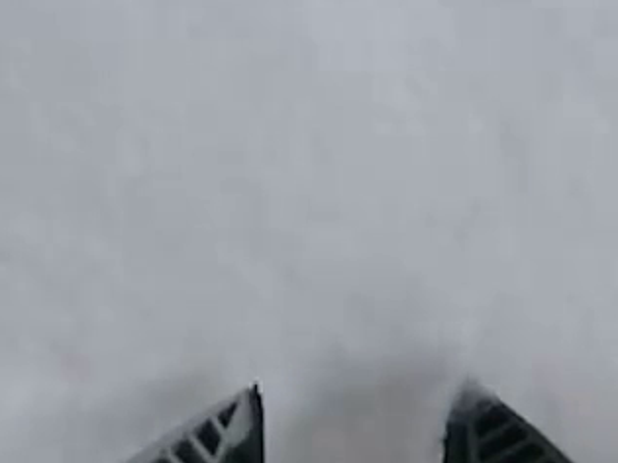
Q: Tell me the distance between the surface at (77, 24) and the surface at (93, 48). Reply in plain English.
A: That's roughly 3 mm.
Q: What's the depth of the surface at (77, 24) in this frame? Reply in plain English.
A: I'd say 109 mm.
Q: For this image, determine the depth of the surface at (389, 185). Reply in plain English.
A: Close to 115 mm.
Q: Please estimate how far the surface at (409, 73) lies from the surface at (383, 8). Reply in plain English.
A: approx 8 mm
